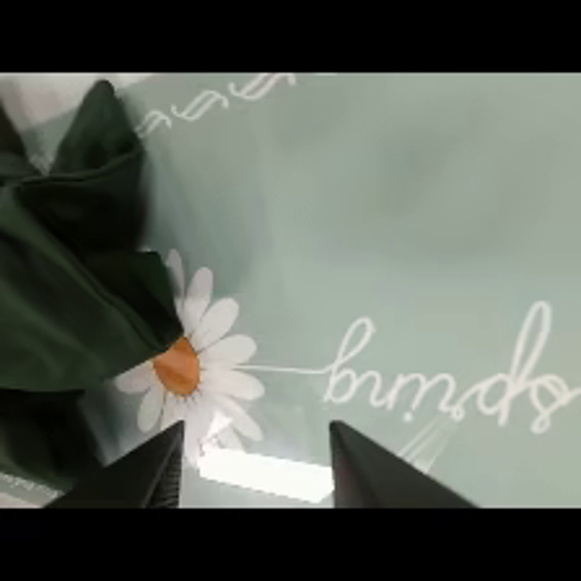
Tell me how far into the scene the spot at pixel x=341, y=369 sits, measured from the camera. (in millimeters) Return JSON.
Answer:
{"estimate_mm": 250}
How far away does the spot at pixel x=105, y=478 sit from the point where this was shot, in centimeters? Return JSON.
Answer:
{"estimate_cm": 14.5}
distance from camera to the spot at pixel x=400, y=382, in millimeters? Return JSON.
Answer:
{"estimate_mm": 234}
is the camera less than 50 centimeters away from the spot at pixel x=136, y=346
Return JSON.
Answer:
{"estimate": true}
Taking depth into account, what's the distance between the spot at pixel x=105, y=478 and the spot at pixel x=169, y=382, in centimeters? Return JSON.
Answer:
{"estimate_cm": 18.1}
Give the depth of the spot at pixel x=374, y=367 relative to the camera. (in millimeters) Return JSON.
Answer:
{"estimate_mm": 239}
